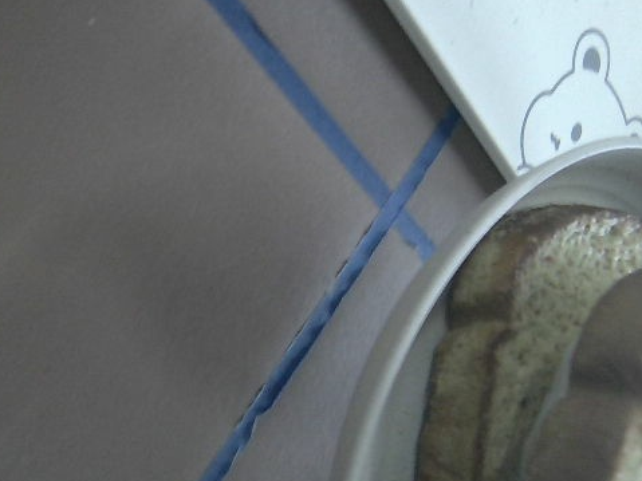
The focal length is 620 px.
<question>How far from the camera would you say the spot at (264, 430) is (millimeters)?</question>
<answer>Approximately 255 millimeters.</answer>
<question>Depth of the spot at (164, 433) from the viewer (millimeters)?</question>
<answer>The spot at (164, 433) sits about 228 millimeters away.</answer>
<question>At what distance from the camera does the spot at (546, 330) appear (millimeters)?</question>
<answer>Its depth is about 161 millimeters.</answer>
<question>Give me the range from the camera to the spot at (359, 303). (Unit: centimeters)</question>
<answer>Somewhere near 27.6 centimeters.</answer>
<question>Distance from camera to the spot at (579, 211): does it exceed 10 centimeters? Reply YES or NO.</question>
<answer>YES.</answer>
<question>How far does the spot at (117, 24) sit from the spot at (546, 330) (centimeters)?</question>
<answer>Roughly 15.6 centimeters.</answer>
